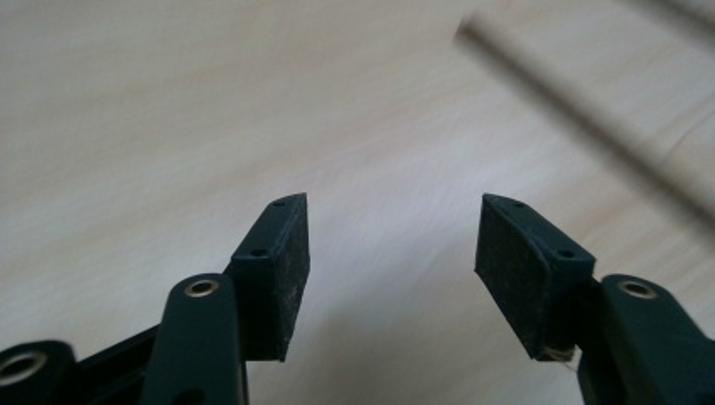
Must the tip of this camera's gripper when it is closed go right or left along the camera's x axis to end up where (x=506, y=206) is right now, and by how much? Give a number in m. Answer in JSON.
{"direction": "right", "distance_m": 0.028}

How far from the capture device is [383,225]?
0.489ft

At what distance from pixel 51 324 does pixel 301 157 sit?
0.112m

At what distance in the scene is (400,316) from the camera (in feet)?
0.428

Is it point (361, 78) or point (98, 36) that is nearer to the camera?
point (361, 78)

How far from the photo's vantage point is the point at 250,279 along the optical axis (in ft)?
0.234

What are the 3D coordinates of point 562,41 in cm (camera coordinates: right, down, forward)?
(11.5, -9.1, 20.4)

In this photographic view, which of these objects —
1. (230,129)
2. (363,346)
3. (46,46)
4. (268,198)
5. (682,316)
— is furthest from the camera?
(46,46)

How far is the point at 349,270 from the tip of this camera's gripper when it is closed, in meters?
0.034

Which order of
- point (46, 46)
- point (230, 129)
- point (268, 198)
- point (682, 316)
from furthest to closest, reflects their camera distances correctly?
point (46, 46), point (230, 129), point (268, 198), point (682, 316)

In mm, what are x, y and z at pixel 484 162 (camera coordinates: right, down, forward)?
(57, -18, 164)

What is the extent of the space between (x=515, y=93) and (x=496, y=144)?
0.036 metres

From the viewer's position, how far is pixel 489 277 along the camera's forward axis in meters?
0.094

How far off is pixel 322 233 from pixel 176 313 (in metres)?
0.089

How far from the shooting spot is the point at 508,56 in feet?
0.653

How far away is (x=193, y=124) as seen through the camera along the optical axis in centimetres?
17.8

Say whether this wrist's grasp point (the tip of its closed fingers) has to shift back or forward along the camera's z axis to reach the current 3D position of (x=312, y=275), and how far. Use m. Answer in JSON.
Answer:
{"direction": "forward", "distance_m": 0.025}

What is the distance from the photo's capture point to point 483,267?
0.099m

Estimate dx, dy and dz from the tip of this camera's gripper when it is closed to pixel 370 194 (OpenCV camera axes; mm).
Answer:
(-4, -11, 43)

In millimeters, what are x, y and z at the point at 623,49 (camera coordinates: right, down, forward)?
(146, -84, 200)

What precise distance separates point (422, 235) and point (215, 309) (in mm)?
98

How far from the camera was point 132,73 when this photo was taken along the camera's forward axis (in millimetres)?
198

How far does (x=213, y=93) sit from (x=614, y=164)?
195 mm

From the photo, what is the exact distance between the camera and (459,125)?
0.576ft

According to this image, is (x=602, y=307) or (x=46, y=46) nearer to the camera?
(x=602, y=307)

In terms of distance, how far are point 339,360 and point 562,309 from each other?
76 mm
